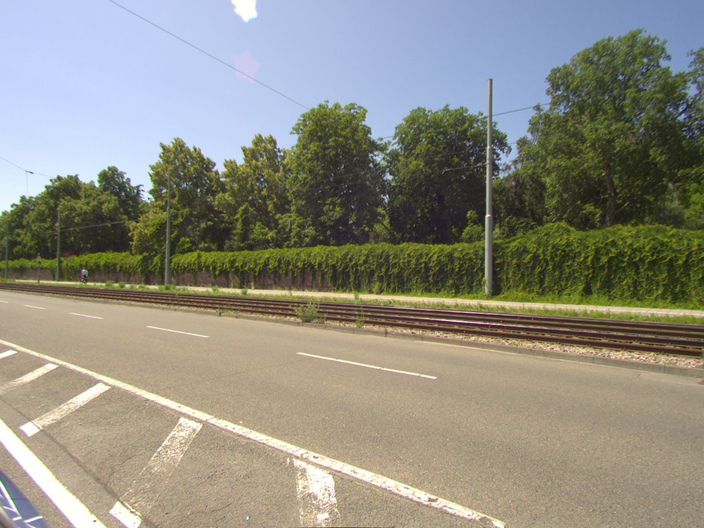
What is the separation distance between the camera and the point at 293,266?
3045cm

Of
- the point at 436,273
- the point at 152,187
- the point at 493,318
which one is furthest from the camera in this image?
the point at 152,187

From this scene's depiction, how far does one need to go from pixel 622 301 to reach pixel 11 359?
774 inches

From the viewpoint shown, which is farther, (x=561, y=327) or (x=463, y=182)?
(x=463, y=182)

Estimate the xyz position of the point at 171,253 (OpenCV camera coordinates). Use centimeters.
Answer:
(-1760, -98, 4259)

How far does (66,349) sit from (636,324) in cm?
1416

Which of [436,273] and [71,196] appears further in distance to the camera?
[71,196]

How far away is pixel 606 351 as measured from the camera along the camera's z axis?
8.78 meters

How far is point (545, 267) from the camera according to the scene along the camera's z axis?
19857 millimetres

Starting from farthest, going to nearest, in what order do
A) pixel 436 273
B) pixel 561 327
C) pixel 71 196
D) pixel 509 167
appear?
1. pixel 71 196
2. pixel 509 167
3. pixel 436 273
4. pixel 561 327

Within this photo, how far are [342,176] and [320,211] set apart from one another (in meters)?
2.98

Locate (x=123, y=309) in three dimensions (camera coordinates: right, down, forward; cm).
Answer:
(-963, 187, 1840)

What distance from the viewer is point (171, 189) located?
46395mm

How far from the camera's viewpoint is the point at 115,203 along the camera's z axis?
63.4 m

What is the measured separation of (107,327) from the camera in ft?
39.7

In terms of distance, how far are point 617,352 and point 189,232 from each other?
135 ft

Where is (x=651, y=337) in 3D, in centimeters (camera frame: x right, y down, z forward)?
(731, 174, 1083)

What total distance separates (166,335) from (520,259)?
1596 centimetres

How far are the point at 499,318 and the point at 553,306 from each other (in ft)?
15.1

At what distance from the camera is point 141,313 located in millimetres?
16474

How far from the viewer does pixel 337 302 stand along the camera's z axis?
21256 millimetres

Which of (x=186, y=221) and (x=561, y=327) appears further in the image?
(x=186, y=221)

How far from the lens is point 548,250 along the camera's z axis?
19696mm
